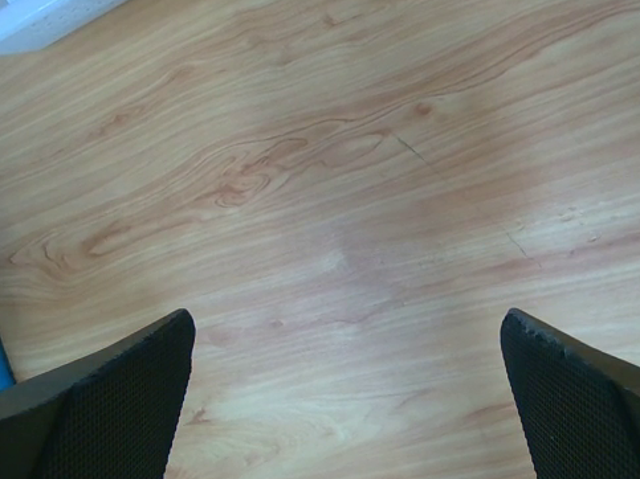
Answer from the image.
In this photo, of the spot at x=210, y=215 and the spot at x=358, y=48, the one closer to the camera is the spot at x=358, y=48.
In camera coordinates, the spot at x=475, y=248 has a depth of 32.3 centimeters.
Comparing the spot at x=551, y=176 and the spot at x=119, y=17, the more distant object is the spot at x=119, y=17.
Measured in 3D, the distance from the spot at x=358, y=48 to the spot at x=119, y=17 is 17.9 centimeters.
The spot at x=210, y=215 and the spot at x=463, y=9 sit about 21.8 centimeters from each other.
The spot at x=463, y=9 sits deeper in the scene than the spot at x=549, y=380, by 19.3 centimeters.
